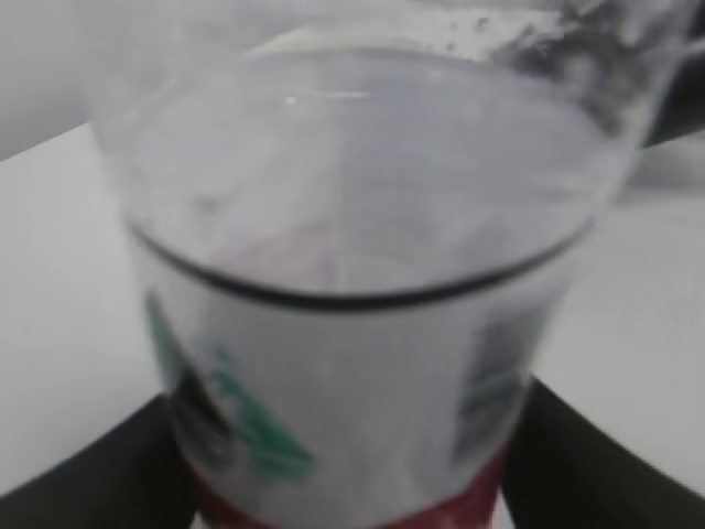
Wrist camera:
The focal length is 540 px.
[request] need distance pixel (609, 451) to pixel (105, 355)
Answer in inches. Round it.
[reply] approximately 7 in
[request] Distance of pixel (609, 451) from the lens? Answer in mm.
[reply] approximately 85 mm
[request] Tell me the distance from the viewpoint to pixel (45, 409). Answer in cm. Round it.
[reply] approximately 18 cm
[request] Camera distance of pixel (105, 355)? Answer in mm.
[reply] approximately 204 mm
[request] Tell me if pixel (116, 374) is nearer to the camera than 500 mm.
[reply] yes
